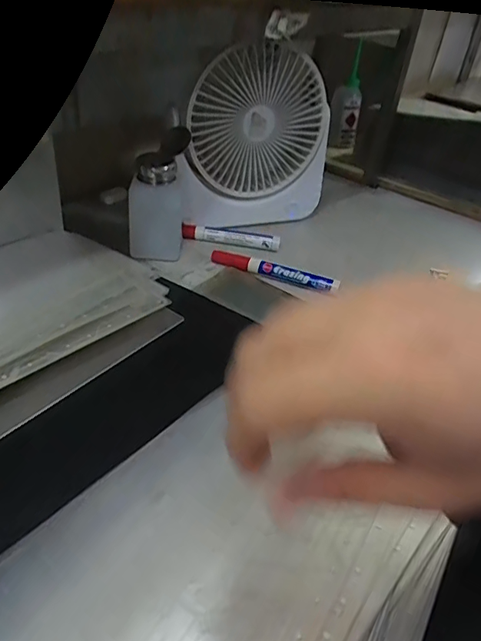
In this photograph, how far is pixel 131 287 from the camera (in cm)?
41.3

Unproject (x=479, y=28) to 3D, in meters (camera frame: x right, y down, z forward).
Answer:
(0.598, -0.731, 1.224)

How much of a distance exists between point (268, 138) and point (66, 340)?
336 millimetres

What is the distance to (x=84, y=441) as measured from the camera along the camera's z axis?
622 mm

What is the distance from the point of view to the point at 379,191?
0.766m

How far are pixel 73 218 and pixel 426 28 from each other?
1099 millimetres

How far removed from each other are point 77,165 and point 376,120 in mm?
430

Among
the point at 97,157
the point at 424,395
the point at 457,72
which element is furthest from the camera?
the point at 457,72

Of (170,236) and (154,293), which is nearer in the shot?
(154,293)

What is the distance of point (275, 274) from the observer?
0.518 metres

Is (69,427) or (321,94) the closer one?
(321,94)

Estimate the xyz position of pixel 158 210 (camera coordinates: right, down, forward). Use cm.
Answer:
(-8.5, -11.5, 51.0)

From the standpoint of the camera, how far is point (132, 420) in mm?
626

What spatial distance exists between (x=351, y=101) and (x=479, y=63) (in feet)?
2.386

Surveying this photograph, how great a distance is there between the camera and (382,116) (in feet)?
2.287

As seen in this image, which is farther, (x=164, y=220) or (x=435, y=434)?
(x=164, y=220)

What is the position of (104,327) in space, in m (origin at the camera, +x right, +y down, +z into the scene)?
(-0.110, 0.006, 0.394)

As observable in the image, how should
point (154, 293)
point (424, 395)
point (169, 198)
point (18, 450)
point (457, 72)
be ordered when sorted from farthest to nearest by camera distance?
point (457, 72) → point (18, 450) → point (169, 198) → point (154, 293) → point (424, 395)

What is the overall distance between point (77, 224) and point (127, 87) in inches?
7.68

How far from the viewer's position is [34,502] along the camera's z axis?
1.966 ft

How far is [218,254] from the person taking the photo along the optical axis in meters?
0.540

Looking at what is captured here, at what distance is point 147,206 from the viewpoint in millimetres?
501

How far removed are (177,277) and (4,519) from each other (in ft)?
1.190
